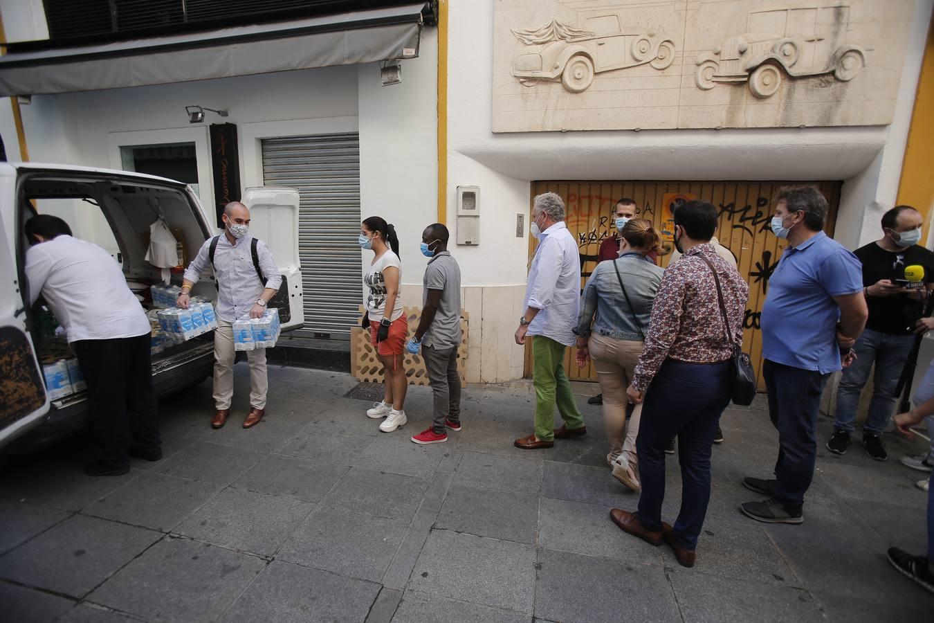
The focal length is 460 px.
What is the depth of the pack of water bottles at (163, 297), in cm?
456.2
